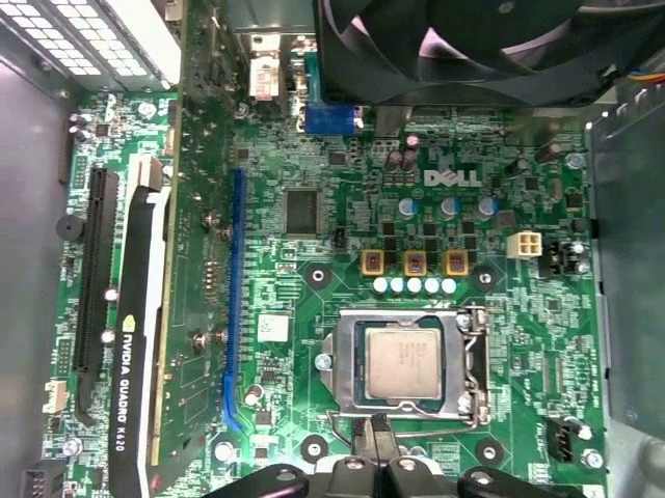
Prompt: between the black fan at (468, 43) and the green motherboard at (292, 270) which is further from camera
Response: green motherboard

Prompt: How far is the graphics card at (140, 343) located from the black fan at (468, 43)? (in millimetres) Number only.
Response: 121

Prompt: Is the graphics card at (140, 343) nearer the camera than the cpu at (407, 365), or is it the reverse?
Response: graphics card

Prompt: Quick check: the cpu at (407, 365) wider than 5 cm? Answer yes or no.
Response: No.

